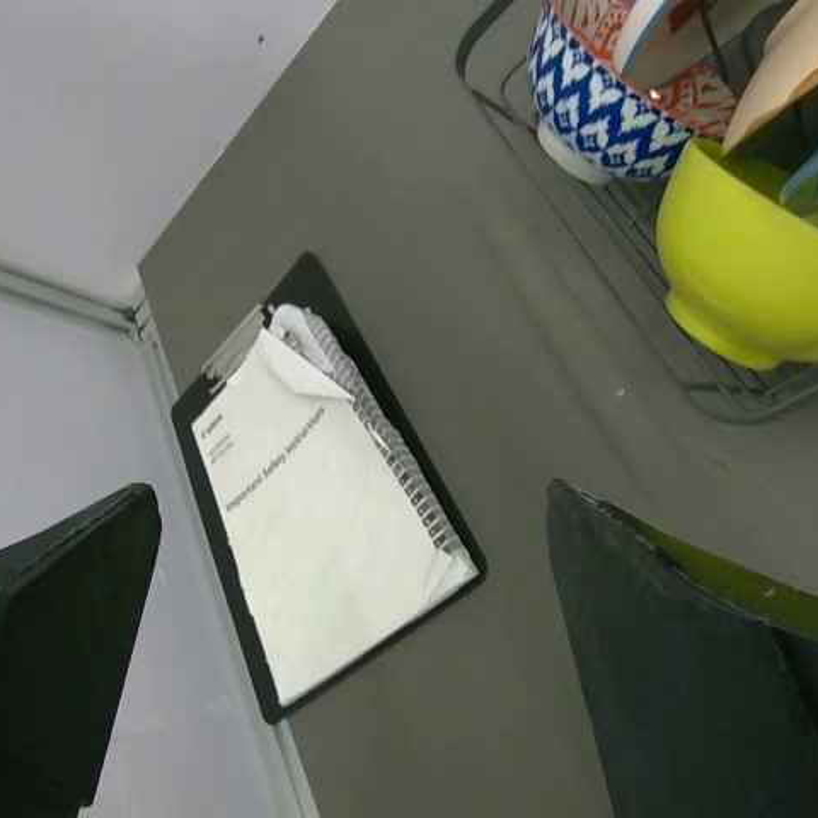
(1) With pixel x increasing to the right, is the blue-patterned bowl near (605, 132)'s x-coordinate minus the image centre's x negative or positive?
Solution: Positive.
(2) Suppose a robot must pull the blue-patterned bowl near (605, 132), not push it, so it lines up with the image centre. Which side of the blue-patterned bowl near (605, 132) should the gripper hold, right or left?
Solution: Left.
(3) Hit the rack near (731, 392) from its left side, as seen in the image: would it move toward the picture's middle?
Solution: No.
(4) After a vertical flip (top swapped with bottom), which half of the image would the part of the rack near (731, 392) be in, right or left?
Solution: Right.
